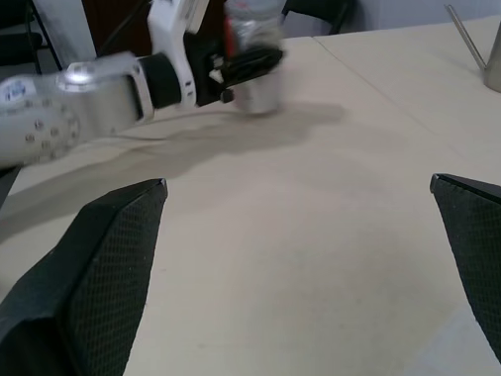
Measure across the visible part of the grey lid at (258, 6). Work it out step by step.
Actual span: about 5.5 cm
Edges: (225, 6), (280, 6)
Span in pixels = 280 - 225 = 55 px
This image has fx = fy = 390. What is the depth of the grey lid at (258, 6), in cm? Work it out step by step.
Depth = focal length * actual span / span in pixels = 390 * 5.5 / 55 = 39.0 cm
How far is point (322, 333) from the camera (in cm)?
22.0
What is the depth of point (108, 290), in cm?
6.6
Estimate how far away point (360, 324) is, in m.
0.224
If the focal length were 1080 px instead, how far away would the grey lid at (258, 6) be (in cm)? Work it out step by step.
Depth = focal length * actual span / span in pixels = 1080 * 5.5 / 55 = 108.0 cm
